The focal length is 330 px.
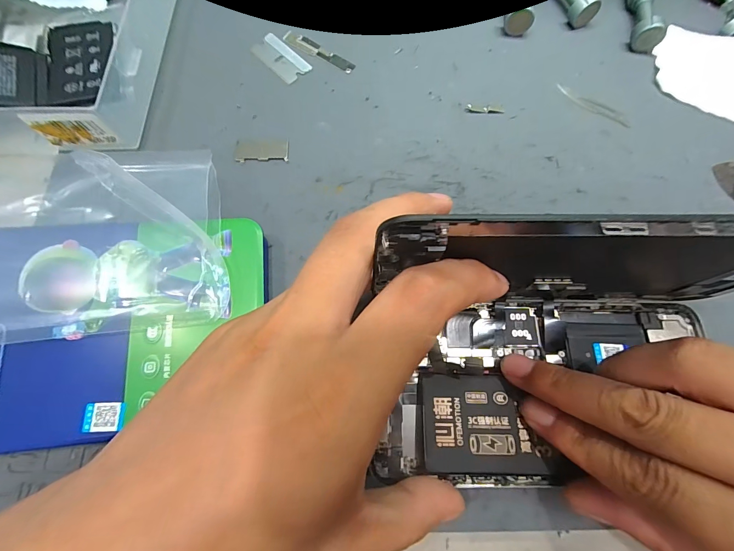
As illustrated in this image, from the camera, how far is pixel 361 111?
0.193 metres

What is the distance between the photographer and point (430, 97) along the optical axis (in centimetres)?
19.8

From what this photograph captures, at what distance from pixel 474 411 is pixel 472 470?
2.2cm

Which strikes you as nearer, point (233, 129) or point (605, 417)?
point (605, 417)

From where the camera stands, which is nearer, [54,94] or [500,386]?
[500,386]

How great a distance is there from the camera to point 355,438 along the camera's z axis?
0.077 m

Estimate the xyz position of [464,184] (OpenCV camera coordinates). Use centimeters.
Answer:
(5.3, -5.0, 18.0)

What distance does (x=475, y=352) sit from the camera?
0.146 meters

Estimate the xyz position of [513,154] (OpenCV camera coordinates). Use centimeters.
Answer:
(8.3, -6.9, 18.7)

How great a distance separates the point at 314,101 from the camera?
19.5 centimetres

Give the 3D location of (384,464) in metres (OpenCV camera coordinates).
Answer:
(0.007, 0.078, 0.136)

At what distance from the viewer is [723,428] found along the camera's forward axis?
91 mm

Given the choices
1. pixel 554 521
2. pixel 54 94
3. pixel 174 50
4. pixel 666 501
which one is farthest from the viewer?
pixel 174 50

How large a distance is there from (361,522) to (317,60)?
234 mm

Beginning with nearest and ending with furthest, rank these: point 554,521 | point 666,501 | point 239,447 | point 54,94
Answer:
1. point 239,447
2. point 666,501
3. point 554,521
4. point 54,94

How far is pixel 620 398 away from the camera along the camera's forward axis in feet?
0.359

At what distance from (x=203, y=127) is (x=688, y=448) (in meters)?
0.246

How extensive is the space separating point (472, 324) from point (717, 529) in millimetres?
89

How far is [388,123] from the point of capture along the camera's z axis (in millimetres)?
191

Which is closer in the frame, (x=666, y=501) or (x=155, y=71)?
(x=666, y=501)

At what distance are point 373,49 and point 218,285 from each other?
6.92 inches

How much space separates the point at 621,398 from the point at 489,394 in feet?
0.151

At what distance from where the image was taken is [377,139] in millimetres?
187
